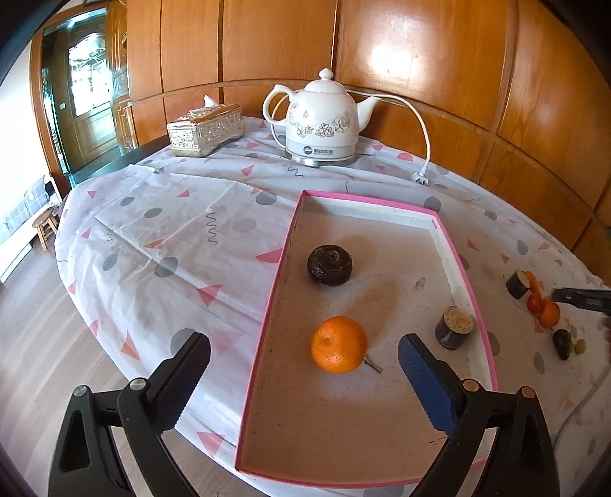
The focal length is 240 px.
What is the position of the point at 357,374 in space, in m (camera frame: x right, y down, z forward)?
(0.042, 0.083, 0.165)

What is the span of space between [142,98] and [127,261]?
1.112 m

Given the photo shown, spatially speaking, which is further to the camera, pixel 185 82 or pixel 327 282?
pixel 185 82

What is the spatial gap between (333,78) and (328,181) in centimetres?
32.8

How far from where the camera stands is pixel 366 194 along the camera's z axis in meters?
0.345

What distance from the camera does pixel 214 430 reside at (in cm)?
14.2

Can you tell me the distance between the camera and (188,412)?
0.482 feet

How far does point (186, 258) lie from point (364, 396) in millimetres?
226

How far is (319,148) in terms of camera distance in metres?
0.404

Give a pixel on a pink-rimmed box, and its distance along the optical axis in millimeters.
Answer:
(280, 263), 204 millimeters

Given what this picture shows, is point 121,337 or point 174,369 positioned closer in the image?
point 174,369

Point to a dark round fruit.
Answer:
(329, 264)

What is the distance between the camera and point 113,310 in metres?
0.197

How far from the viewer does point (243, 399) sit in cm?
15.1

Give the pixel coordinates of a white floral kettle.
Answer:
[323, 118]

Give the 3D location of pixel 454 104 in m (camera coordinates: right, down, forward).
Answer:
(0.323, -0.346, 0.332)

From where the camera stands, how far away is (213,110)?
44.2 centimetres

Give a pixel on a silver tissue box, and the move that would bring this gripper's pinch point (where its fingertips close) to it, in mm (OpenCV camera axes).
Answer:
[206,129], offset (-221, -346, 305)

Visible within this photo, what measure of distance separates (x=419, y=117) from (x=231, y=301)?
1.445ft

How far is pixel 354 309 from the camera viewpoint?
207 mm

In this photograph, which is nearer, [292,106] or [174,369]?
[174,369]
